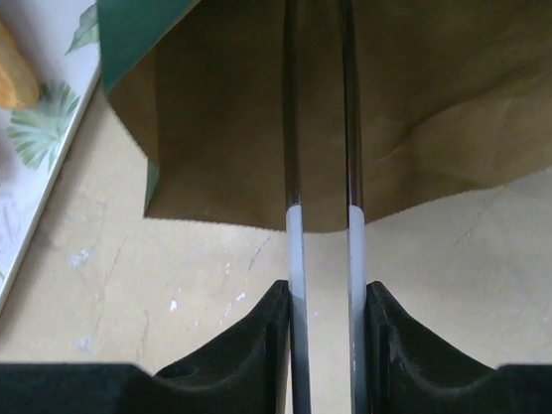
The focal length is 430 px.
(1) Which side edge of the image is the floral tray at (27, 134) not close to, left or right?
Solution: right
(2) Which side of the image, left or right, is farther from the floral tray at (27, 134)?
Solution: right
